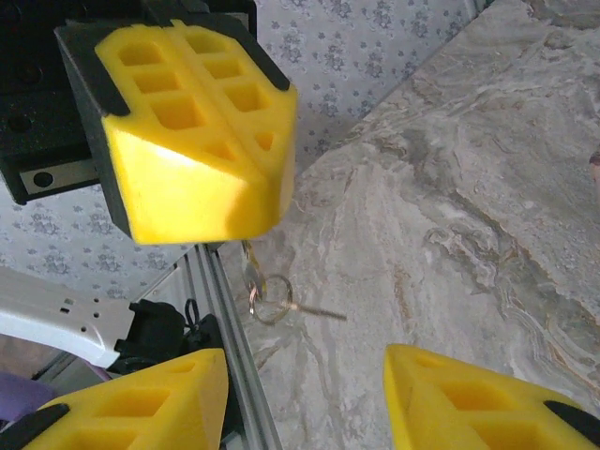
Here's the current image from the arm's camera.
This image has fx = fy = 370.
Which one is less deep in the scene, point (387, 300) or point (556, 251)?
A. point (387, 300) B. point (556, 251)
B. point (556, 251)

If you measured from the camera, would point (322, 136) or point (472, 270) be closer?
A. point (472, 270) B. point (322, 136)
A. point (472, 270)

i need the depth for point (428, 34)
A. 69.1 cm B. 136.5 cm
A. 69.1 cm

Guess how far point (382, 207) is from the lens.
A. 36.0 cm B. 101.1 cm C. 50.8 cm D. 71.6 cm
C. 50.8 cm

